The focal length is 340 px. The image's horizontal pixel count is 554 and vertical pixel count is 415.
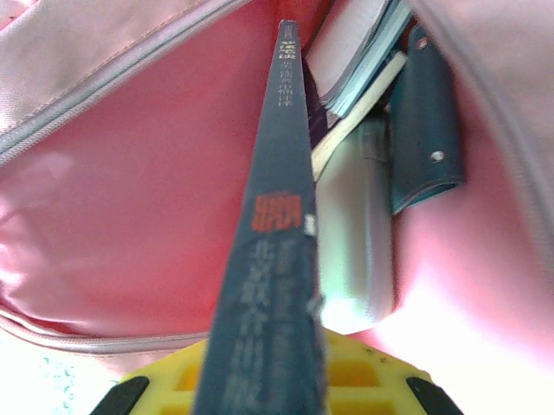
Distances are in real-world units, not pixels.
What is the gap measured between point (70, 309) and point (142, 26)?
184mm

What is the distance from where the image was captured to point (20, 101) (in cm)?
17.8

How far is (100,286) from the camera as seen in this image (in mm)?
227

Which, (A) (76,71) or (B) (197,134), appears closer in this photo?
(A) (76,71)

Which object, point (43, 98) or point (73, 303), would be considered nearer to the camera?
point (43, 98)

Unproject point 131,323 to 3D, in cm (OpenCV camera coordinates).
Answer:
(-10.1, 7.8, 23.5)

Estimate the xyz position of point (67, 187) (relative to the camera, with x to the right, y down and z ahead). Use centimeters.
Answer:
(-12.9, -1.5, 20.7)

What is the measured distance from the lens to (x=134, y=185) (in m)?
0.222

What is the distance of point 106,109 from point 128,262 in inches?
3.91

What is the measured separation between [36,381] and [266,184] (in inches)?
33.47

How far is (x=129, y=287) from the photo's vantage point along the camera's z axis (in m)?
0.232

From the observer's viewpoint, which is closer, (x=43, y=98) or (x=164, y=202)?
(x=43, y=98)

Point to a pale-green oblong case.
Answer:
(355, 260)

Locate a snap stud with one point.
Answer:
[437, 156]

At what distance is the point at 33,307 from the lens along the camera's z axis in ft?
0.722

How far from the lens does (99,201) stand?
0.711 ft

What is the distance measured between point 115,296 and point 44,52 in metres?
0.152

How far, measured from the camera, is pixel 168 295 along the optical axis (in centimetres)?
23.8

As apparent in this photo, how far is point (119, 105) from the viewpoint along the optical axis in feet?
0.664
